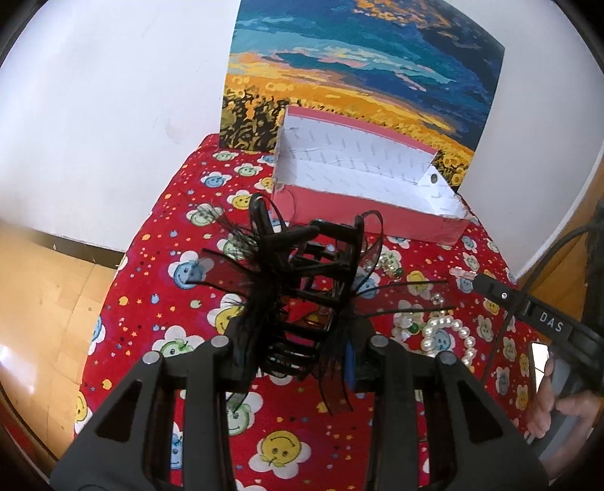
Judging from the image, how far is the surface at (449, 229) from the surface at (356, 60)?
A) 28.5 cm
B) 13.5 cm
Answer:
A
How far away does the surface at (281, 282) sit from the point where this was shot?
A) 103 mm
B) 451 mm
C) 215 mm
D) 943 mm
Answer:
A
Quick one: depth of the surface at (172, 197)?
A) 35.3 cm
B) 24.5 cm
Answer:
B
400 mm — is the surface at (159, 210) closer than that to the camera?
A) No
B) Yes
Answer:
B
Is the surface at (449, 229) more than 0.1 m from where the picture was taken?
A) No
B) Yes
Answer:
B
